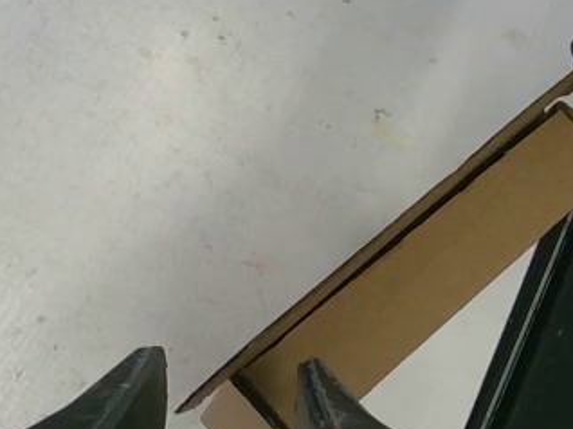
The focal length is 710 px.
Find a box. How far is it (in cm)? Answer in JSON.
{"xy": [462, 235], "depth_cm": 18.7}
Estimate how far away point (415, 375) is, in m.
0.332
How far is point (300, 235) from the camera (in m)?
0.327
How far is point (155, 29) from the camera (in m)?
0.325
